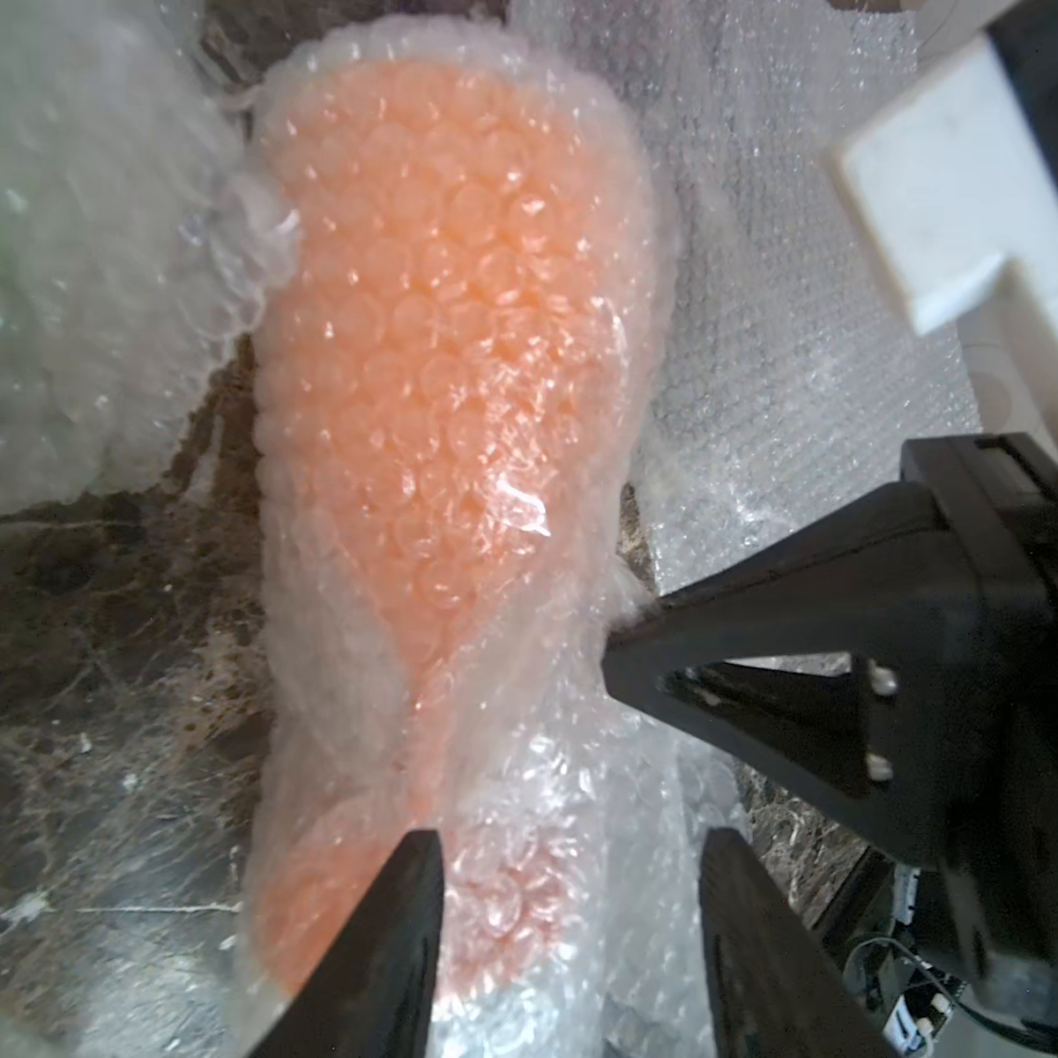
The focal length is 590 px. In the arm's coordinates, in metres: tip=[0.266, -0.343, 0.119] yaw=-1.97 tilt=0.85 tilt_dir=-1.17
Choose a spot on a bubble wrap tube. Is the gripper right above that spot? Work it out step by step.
Bubble wrap tube: at (462, 368)
Spot straight below the gripper: (484, 814)
Offset right in the image ≈ -0.012 m
Offset up in the image ≈ 0.079 m
Image right, in the arm's axes = (cos(yaw), sin(yaw)) = (cos(-1.97), sin(-1.97)) = (-0.389, -0.921)
Image up, in the arm's axes = (-sin(yaw), cos(yaw)) = (0.921, -0.389)
Move = offset right · image right + offset up · image up = -0.012 · (-0.389, -0.921) + 0.079 · (0.921, -0.389) = (0.077, -0.020) m
Goal = tip + move = (0.266, -0.343) + (0.077, -0.020) = (0.343, -0.363) m
Length of the move = √(0.077² + (-0.020)²) = 0.080 m
Lined up (within 0.02 m)? 0.080 ≥ 0.02, so no
